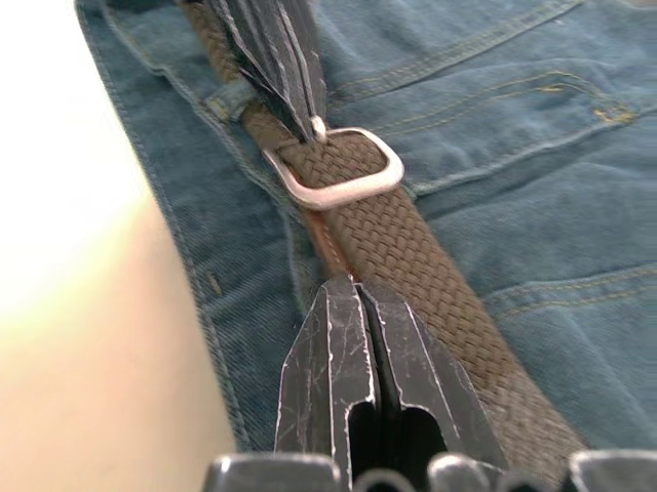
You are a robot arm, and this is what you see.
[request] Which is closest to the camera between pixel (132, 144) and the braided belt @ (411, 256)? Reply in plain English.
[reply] Of pixel (132, 144) and the braided belt @ (411, 256), the shallower in depth is the braided belt @ (411, 256).
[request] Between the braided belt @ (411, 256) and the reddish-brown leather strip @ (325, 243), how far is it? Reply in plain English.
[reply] The distance separating the reddish-brown leather strip @ (325, 243) and the braided belt @ (411, 256) is roughly 0.026 meters.
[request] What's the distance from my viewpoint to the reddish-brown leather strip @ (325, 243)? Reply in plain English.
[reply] The reddish-brown leather strip @ (325, 243) lies at roughly 0.124 meters from the camera.
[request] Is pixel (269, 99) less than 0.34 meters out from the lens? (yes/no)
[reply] Yes
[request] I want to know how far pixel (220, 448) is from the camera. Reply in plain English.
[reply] The estimated depth of pixel (220, 448) from the camera is 0.122 meters.
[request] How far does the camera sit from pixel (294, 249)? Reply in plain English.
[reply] The scene depth at pixel (294, 249) is 0.140 meters.
